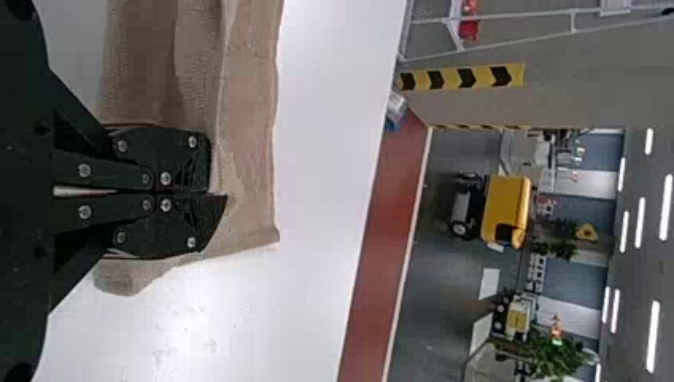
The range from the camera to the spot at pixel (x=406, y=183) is nine feet.
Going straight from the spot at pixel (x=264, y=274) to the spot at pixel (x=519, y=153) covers twenty-two feet.
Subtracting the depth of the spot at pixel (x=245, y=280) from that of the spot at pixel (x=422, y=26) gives six feet.
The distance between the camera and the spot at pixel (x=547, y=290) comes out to forty-two feet.
